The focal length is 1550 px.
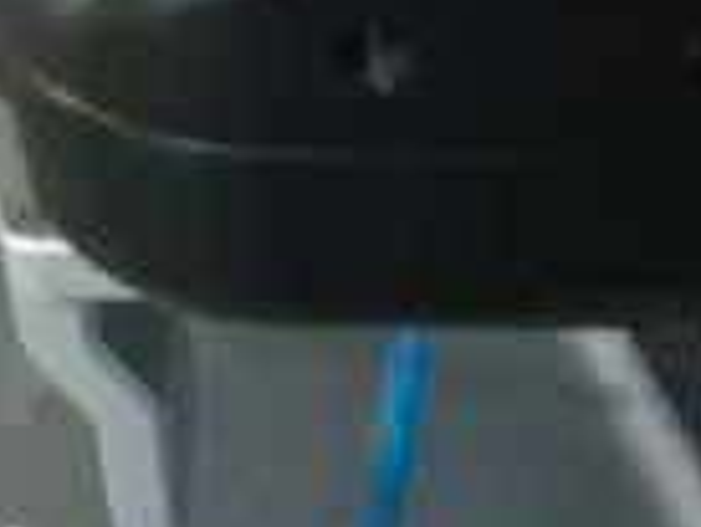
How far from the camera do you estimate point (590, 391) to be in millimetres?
350

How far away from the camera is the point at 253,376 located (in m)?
0.30

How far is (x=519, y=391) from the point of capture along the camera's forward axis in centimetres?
33.6

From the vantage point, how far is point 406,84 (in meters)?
0.08

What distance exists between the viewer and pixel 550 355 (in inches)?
13.96

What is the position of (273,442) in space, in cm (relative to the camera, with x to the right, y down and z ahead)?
(-1.4, 3.3, 28.3)

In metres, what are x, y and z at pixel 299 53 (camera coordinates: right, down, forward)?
(-0.003, -0.010, 0.080)

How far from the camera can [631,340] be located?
0.37 meters

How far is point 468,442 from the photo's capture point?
12.25 inches

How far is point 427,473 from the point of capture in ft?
0.97

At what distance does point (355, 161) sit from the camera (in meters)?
0.08
